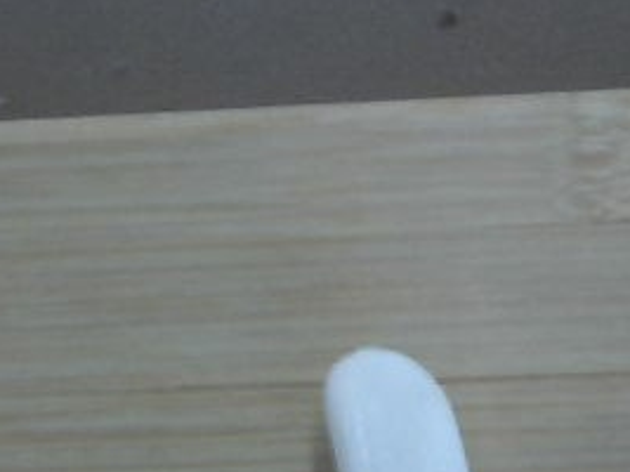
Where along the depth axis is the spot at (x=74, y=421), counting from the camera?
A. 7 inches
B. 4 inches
A.
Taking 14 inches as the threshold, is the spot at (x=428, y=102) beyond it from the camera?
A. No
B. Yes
A.
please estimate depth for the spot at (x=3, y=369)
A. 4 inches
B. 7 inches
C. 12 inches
B.
